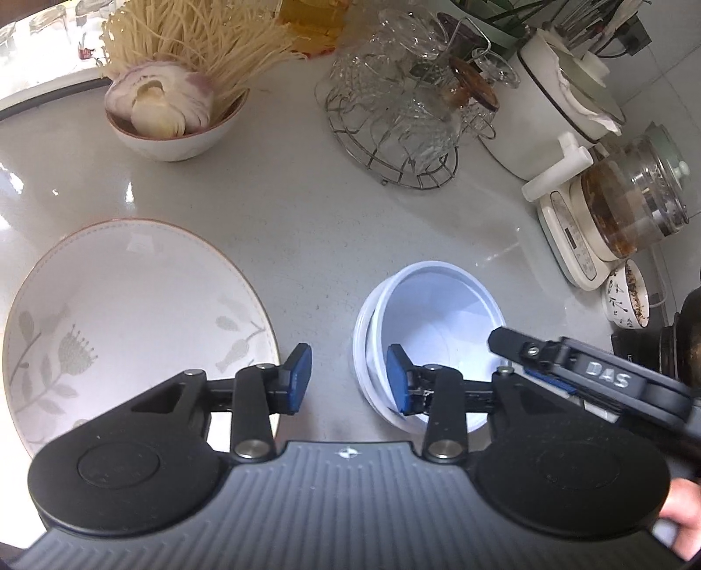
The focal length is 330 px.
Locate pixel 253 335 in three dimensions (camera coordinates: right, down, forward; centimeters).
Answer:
(-5.7, 3.4, 18.6)

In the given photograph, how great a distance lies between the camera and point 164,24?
0.513 ft

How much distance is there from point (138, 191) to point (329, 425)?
23.7cm

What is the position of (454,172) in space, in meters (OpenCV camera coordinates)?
(0.121, -0.121, 0.357)

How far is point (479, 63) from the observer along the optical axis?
9.95 inches

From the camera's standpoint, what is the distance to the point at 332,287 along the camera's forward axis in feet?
0.856

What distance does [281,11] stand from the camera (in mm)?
287

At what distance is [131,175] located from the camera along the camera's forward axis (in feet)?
0.727

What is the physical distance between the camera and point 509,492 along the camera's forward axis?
0.044 metres

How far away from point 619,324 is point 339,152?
50.1 centimetres

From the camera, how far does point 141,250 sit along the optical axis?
0.581ft

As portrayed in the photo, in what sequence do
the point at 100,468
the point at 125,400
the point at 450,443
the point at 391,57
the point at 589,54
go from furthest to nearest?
the point at 589,54
the point at 391,57
the point at 125,400
the point at 450,443
the point at 100,468

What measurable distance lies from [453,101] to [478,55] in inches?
3.52

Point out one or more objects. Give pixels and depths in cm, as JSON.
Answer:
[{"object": "pale desk", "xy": [306, 211], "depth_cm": 27.4}, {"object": "large patterned plate", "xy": [130, 316], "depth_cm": 18.6}, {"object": "white bowls", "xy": [432, 324], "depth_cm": 23.1}]

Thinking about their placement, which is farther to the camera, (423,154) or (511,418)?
(423,154)

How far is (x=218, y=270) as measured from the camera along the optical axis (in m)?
0.184

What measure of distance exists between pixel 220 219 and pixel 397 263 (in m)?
0.156

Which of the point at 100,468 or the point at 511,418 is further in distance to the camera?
the point at 511,418
